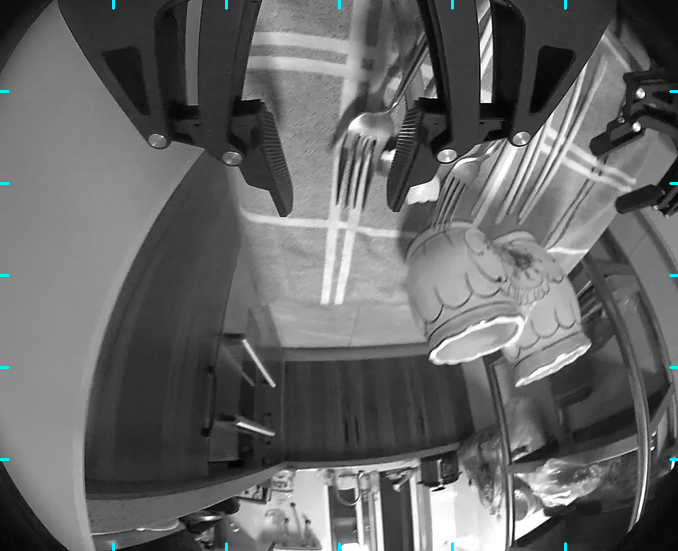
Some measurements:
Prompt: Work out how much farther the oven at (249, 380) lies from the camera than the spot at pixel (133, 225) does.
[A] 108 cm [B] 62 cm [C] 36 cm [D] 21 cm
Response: B

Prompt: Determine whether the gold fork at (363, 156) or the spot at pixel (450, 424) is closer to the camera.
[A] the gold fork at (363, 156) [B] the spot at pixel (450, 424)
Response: A

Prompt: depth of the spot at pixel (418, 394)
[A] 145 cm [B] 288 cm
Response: A

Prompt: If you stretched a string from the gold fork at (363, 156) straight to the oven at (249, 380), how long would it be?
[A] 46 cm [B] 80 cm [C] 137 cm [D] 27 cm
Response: B

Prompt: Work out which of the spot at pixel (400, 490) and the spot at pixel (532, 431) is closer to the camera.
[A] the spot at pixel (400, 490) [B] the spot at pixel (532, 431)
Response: B

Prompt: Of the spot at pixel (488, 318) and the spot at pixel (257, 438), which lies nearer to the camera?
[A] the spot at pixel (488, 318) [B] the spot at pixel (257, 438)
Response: A

